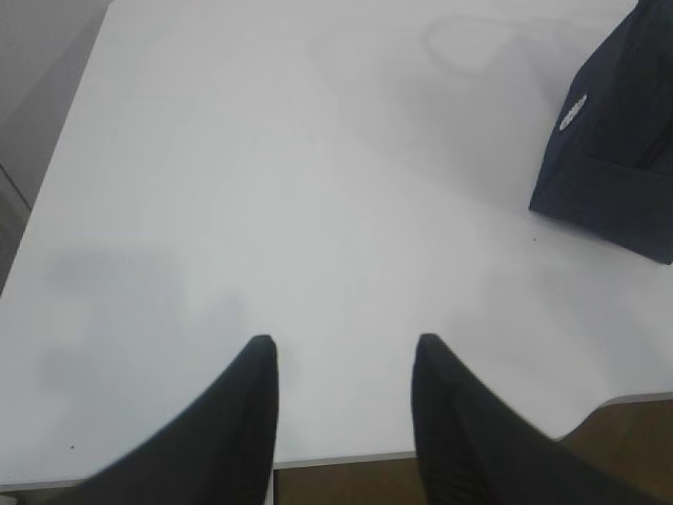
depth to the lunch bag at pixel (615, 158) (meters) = 0.376
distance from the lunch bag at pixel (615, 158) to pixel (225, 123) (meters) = 0.353
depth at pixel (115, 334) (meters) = 0.380
